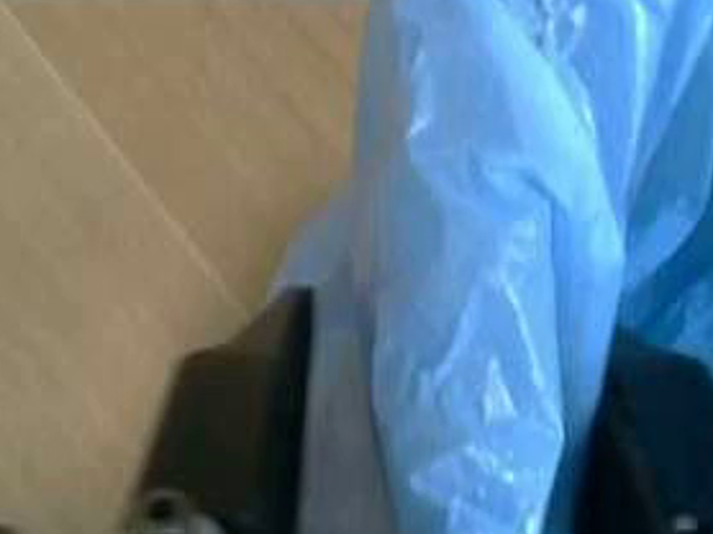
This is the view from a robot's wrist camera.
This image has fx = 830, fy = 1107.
Can you tell if the point at x=52, y=314 is more than 70 centimeters away from the camera? No.
From where this photo was taken, how far away is the point at x=6, y=319? 32.8 centimeters.
distance camera the point at x=85, y=21 36.4 centimeters.
How far is the point at x=160, y=57 to the point at x=6, y=319? 10.4 centimeters.
